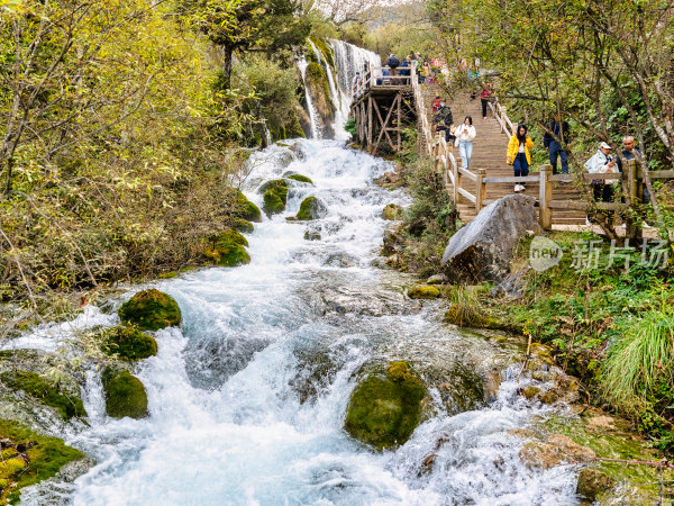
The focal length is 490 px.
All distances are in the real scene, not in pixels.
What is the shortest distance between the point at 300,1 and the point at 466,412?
20.5 metres

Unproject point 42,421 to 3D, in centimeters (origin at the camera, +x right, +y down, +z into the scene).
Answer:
(-335, 190, 551)

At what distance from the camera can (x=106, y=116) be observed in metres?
4.69

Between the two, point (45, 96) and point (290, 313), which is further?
point (290, 313)

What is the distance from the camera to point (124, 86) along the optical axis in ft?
14.2

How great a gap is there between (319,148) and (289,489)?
2084 centimetres

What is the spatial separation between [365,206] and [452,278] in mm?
7514

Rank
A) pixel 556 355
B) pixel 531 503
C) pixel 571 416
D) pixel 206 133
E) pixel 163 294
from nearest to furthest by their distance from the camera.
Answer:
pixel 531 503, pixel 571 416, pixel 556 355, pixel 163 294, pixel 206 133

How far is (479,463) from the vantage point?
489 cm

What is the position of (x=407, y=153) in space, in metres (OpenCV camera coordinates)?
(2.52, -3.57, 17.65)

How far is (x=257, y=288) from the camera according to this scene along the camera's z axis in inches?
407

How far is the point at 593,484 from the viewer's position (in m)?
4.30

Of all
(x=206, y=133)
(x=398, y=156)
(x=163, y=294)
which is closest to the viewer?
(x=163, y=294)

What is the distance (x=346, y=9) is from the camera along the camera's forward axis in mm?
41517

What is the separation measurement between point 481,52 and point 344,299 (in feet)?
16.3

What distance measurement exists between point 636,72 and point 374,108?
19.1 m

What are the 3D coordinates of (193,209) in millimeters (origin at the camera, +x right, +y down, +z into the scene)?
(-3350, -1012, 11408)

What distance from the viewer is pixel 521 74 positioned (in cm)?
766

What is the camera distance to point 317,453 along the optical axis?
5696mm

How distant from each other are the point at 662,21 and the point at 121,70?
7.27 m

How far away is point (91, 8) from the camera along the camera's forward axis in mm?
4189

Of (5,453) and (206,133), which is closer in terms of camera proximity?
(5,453)
